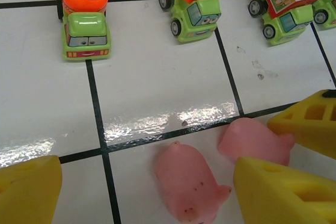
the box-topped truck located at (x=285, y=5) ahead of fingertips along the approach axis	11 cm
the box-topped truck located at (x=285, y=5) L/R of the fingertips	Right
Wrist image vertical direction from the tool axis for the box-topped truck located at (x=285, y=5)	Up
